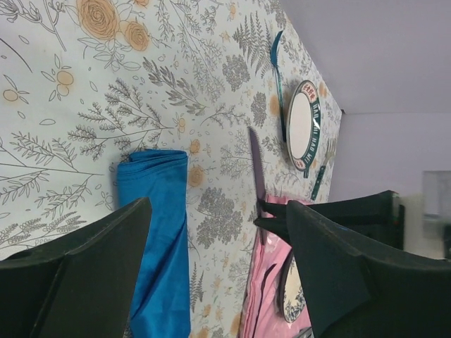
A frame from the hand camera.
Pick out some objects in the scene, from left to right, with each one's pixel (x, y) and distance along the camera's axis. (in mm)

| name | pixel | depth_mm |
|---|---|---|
| blue cloth napkin | [160, 305] | 307 |
| pink cloth napkin | [272, 323] | 621 |
| blue spoon | [274, 48] | 497 |
| white plate | [303, 127] | 641 |
| green fork | [331, 144] | 885 |

